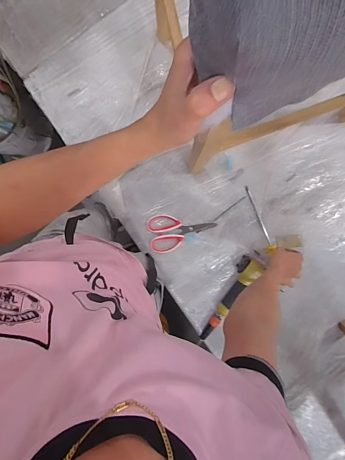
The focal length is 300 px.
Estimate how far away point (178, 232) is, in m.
0.821
